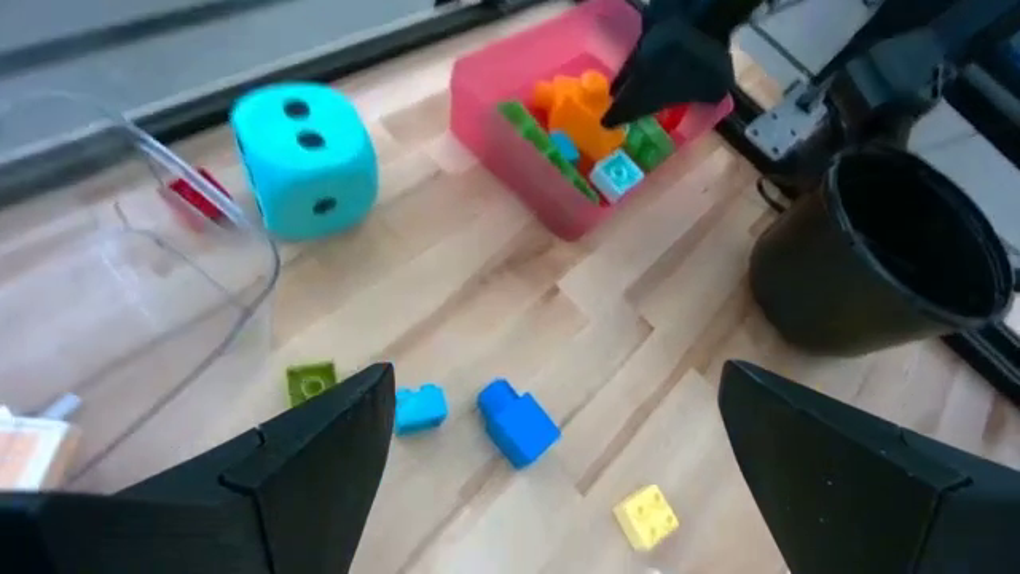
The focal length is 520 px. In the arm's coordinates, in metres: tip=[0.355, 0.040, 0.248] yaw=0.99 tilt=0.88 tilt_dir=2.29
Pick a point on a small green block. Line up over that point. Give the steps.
Small green block: pixel (309, 377)
Going straight down, the gripper lands at: (408, 506)
Error right in the image ≈ -0.071 m
Error up in the image ≈ 0.073 m
Image right, in the arm's axes = (cos(yaw), sin(yaw)) = (cos(0.99), sin(0.99)) = (0.549, 0.836)
Image up, in the arm's axes = (-sin(yaw), cos(yaw)) = (-0.836, 0.549)
Move = error right · image right + error up · image up = -0.071 · (0.549, 0.836) + 0.073 · (-0.836, 0.549) = (-0.100, -0.019) m
Goal = tip + move = (0.355, 0.040) + (-0.100, -0.019) = (0.255, 0.021) m
Length of the move = √((-0.100)² + (-0.019)²) = 0.102 m
Lined up already (within 0.02 m)? 0.102 ≥ 0.02, so no
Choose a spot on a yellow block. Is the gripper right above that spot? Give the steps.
Yellow block: pixel (646, 517)
Going straight down, the gripper lands at: (408, 506)
Error right in the image ≈ 0.161 m
Error up in the image ≈ -0.004 m
Image right, in the arm's axes = (cos(yaw), sin(yaw)) = (cos(0.99), sin(0.99)) = (0.549, 0.836)
Image up, in the arm's axes = (-sin(yaw), cos(yaw)) = (-0.836, 0.549)
Move = error right · image right + error up · image up = 0.161 · (0.549, 0.836) + (-0.004) · (-0.836, 0.549) = (0.092, 0.132) m
Goal = tip + move = (0.355, 0.040) + (0.092, 0.132) = (0.447, 0.172) m
Length of the move = √(0.092² + 0.132²) = 0.161 m
Lined up (within 0.02 m)? 0.161 ≥ 0.02, so no
